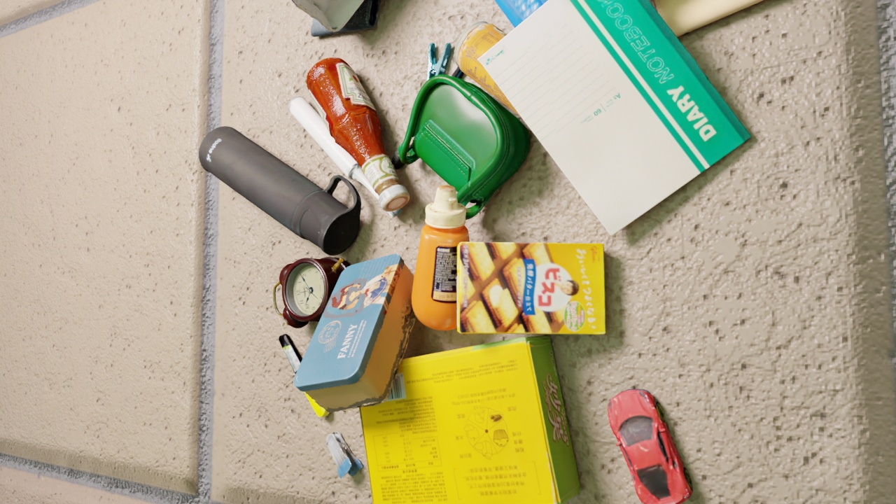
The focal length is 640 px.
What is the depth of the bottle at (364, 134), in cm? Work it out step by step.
Edges: (321, 59), (399, 209)
Real span across the line of sight ≈ 19.7 cm
Span in pixels = √((399 − 321)² + (209 − 59)²) = 169 px
Depth = focal length × real span ÷ span in pixels = 640 × 19.7 ÷ 169 = 74.6 cm
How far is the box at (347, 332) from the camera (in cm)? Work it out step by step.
Edges: (398, 255), (328, 410)
Real span across the line of sight ≈ 17.9 cm
Span in pixels = √((398 − 328)² + (410 − 255)²) = 170 px
Depth = focal length × real span ÷ span in pixels = 640 × 17.9 ÷ 170 = 67.4 cm
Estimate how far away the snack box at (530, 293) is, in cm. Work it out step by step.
Edges: (456, 287), (605, 287)
Real span across the line of sight ≈ 14.2 cm
Span in pixels = 605 − 456 = 149 px
Depth = focal length × real span ÷ span in pixels = 640 × 14.2 ÷ 149 = 61.0 cm
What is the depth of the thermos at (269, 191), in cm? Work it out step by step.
Edges: (205, 136), (358, 233)
Real span across the line of sight ≈ 22.9 cm
Span in pixels = √((358 − 205)² + (233 − 136)²) = 181 px
Depth = focal length × real span ÷ span in pixels = 640 × 22.9 ÷ 181 = 81.0 cm
